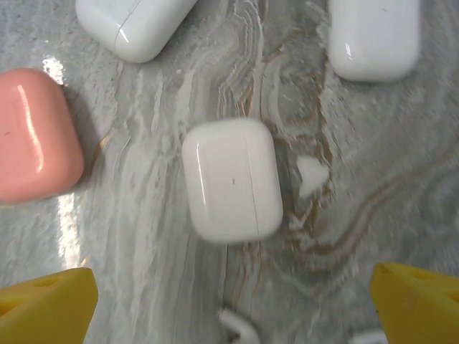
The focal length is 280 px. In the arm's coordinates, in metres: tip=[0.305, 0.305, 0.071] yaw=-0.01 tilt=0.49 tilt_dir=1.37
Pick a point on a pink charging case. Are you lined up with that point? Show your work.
Pink charging case: pixel (41, 161)
Where the gripper would land: (222, 243)
Offset right in the picture ≈ -0.081 m
Offset up in the picture ≈ 0.043 m
Picture right, in the arm's axes = (cos(yaw), sin(yaw)) = (cos(-0.01), sin(-0.01)) = (1.000, -0.010)
Picture up, in the arm's axes = (-sin(yaw), cos(yaw)) = (0.010, 1.000)
Move = offset right × picture right + offset up × picture up = -0.081 × (1.000, -0.010) + 0.043 × (0.010, 1.000) = (-0.081, 0.044) m
Target = tip + move = (0.305, 0.305) + (-0.081, 0.044) = (0.224, 0.349) m
Distance to move = √((-0.081)² + 0.044²) = 0.092 m
Lined up (within 0.02 m)? 0.092 ≥ 0.02, so no
